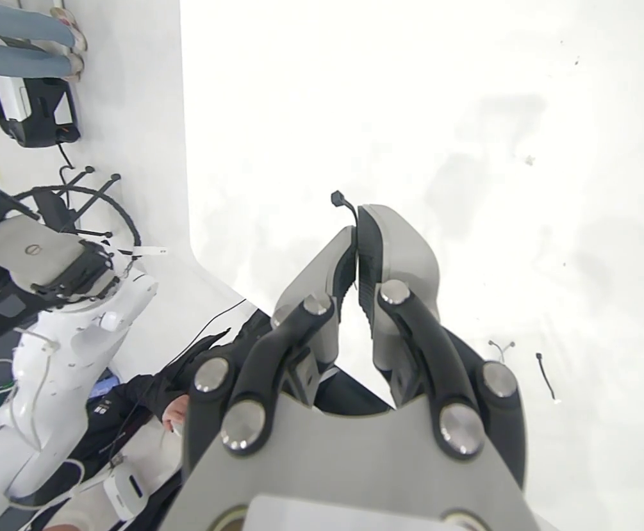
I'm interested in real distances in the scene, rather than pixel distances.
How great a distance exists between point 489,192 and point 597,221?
0.299 feet

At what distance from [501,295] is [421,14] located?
300 millimetres

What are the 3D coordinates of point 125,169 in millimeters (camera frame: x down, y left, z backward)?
(-725, 1407, -2174)

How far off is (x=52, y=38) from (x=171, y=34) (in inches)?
41.41

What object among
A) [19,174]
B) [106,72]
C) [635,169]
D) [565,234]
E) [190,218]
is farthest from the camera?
[19,174]

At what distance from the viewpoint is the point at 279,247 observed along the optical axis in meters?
0.488

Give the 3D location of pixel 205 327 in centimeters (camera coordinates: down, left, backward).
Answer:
(44.6, 87.7, -242.5)

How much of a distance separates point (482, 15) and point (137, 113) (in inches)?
86.00

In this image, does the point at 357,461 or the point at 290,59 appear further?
the point at 290,59

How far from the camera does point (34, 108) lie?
2.056 m

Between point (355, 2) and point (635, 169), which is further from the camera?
point (355, 2)

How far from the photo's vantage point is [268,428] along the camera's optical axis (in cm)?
6.2

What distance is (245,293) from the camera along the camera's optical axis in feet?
1.978

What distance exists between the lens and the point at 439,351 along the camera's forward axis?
0.072 m

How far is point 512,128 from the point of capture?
0.746 ft

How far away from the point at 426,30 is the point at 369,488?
0.330 meters

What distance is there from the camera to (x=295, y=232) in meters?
0.451

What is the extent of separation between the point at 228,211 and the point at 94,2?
2129 mm

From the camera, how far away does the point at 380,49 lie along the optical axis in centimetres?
26.4

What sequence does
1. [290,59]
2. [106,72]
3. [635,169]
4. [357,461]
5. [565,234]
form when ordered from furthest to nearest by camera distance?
1. [106,72]
2. [290,59]
3. [565,234]
4. [635,169]
5. [357,461]

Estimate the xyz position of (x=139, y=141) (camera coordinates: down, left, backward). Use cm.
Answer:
(-83.3, 118.6, -192.5)

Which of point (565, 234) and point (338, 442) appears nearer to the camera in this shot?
point (338, 442)

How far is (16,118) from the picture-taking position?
2.068 meters
